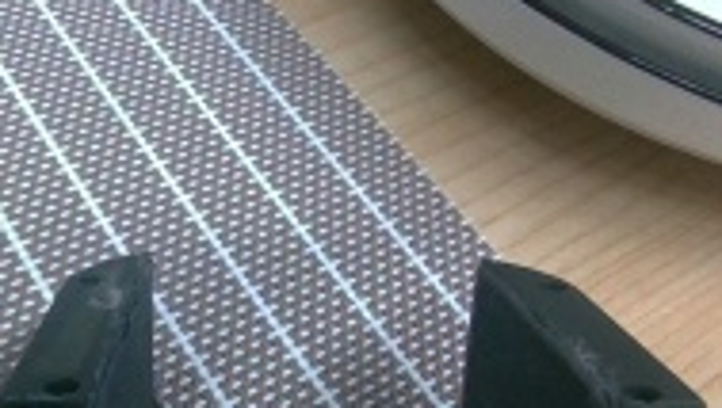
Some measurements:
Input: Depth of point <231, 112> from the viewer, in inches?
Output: approximately 5.5 inches
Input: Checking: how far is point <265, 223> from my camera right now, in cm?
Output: approximately 12.7 centimeters
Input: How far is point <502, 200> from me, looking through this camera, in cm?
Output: approximately 14.2 centimeters
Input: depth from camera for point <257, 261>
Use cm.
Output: approximately 12.2 centimeters
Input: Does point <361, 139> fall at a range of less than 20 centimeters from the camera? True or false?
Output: true
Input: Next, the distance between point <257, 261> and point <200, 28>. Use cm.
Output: approximately 5.0 centimeters
